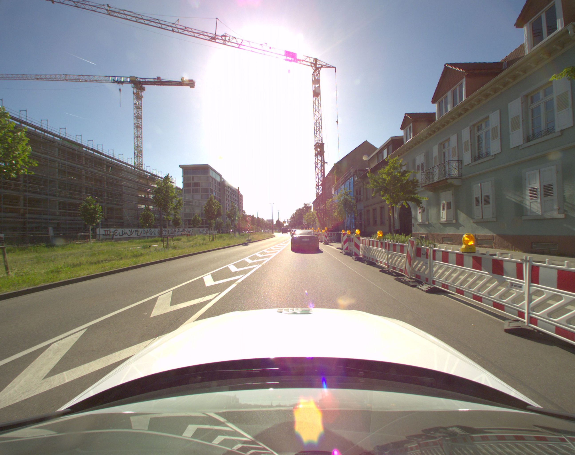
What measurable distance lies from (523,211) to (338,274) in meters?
10.0

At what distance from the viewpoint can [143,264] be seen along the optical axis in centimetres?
884

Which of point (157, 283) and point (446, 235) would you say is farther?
point (446, 235)

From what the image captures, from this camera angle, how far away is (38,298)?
4.92 m

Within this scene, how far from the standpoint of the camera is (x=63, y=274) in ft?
22.1

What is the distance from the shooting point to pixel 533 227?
967 cm

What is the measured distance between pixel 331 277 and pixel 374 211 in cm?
2344

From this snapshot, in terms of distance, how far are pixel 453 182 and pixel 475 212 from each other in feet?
7.33

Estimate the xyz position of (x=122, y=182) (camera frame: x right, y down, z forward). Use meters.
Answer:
(-45.89, -11.79, 58.26)

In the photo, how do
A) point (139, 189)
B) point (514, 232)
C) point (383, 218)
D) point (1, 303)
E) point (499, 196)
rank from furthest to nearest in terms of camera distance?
point (139, 189), point (383, 218), point (499, 196), point (514, 232), point (1, 303)

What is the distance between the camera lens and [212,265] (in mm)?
8949

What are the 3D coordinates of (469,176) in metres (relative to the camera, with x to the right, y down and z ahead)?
(10.70, -2.96, 12.95)

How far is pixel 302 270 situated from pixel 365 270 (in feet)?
7.42

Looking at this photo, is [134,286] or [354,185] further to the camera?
[354,185]

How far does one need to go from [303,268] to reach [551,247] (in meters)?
10.5

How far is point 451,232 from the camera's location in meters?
14.6

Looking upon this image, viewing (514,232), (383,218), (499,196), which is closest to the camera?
(514,232)

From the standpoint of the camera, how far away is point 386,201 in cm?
1627

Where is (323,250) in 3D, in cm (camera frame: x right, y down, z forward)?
(222, 167, 1496)

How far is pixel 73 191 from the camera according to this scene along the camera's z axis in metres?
50.1

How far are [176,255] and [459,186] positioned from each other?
17.5 metres

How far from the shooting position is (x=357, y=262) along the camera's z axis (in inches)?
370
